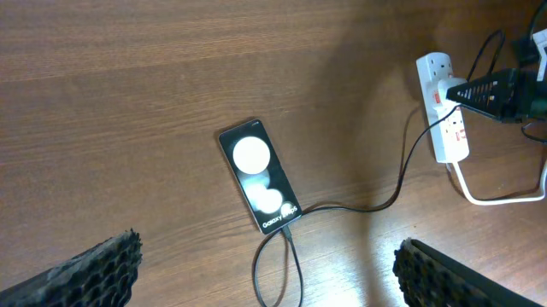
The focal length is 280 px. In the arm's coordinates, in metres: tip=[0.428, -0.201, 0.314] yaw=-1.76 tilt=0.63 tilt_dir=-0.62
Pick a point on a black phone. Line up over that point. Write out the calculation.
Black phone: pixel (245, 144)
Going straight down, the gripper lands at: (207, 199)
Offset right in the image: about 0.052 m
Offset up in the image: about 0.081 m
Image right, in the arm's axes = (cos(yaw), sin(yaw)) = (cos(-1.76), sin(-1.76)) = (-0.188, -0.982)
Image up, in the arm's axes = (-sin(yaw), cos(yaw)) = (0.982, -0.188)
Move = offset right * image right + offset up * image up = 0.052 * (-0.188, -0.982) + 0.081 * (0.982, -0.188) = (0.070, -0.066) m
New position = tip + move = (0.428, -0.201) + (0.070, -0.066) = (0.498, -0.267) m
Distance to move = sqrt(0.070^2 + (-0.066)^2) = 0.096 m
Lined up before the move (within 0.02 m)? 0.096 >= 0.02, so no
